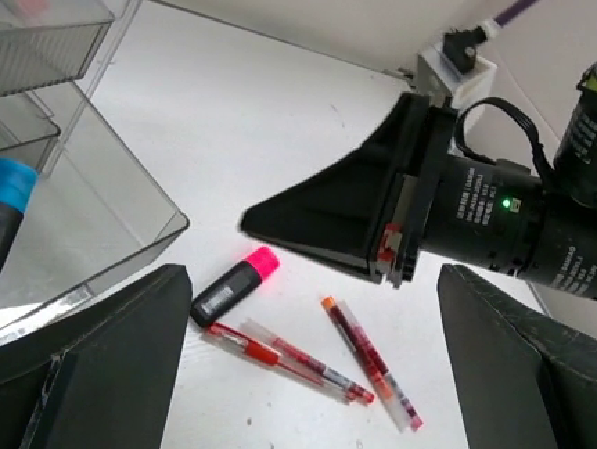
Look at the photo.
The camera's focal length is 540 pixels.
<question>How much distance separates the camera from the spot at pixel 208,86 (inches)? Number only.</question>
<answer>24.3</answer>
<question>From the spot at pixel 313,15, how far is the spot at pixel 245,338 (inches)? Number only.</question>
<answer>20.8</answer>
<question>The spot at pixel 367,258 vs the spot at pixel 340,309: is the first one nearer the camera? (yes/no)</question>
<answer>Yes.</answer>
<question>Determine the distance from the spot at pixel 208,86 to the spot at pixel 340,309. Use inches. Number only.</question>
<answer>11.4</answer>
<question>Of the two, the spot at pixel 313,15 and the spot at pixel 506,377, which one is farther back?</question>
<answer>spot at pixel 313,15</answer>
